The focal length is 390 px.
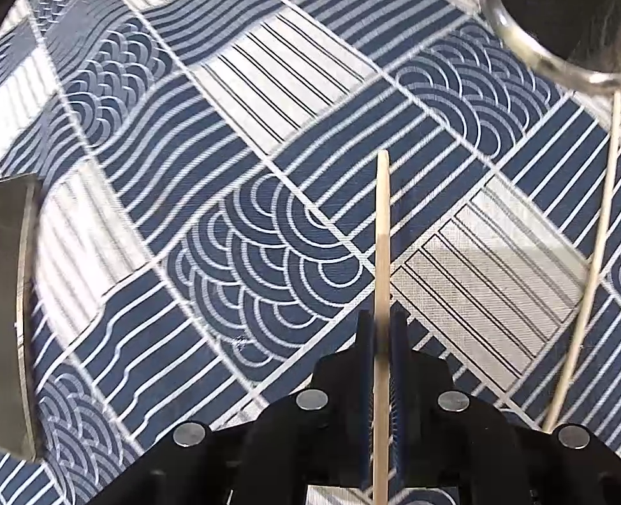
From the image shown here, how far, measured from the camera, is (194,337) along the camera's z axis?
166mm

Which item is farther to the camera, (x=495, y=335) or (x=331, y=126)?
(x=331, y=126)

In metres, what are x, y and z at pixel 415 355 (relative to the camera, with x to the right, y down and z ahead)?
(0.026, 0.027, 0.096)

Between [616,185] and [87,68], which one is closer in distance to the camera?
[616,185]

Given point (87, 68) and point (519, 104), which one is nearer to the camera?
point (519, 104)

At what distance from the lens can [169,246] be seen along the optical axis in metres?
0.18

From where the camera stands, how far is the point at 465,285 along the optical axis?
15.8 cm

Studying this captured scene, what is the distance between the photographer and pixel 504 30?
0.576 ft

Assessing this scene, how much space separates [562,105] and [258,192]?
0.542 ft

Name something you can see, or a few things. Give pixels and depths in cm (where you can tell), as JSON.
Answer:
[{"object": "blue patterned tablecloth", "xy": [251, 207], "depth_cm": 17.5}, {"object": "wooden chopstick", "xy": [380, 232]}]

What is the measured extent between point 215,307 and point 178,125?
0.310ft

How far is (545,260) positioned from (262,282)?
0.417ft

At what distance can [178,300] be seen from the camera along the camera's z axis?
0.17m

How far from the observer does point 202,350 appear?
16.5 cm

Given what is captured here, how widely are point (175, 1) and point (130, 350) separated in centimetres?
21.3

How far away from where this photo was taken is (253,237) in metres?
0.17

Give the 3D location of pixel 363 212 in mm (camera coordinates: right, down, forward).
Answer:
(23, -17, 169)

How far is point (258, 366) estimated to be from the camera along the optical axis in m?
0.16
